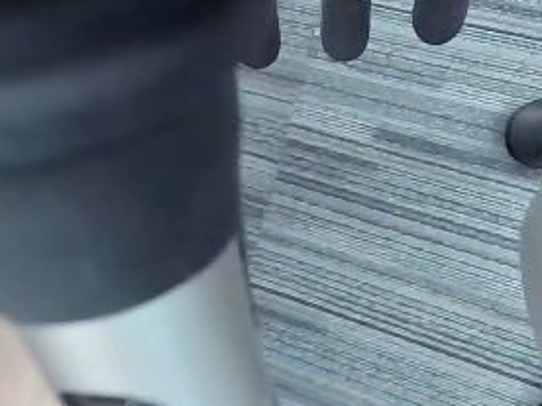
how far is point 301,342 from the carpet at 452,206 in real life
Tell me briefly. 21.1 cm or so.
Estimate the true distance between point 116,77 and point 387,357. Tell me briefly. They're about 60.1 cm apart.
Would you say the carpet at 452,206 sits under 20 cm away from the camera? (yes/no) No.
which one is more distant point 387,357 or point 218,173
Tell me briefly. Point 387,357, it's more distant.
How much distance separates the camera from point 501,77? Tell me briefly. 56.2 cm, roughly.
Which one is closer up, point 325,348 or point 116,77? Tell me briefly. That's point 116,77.
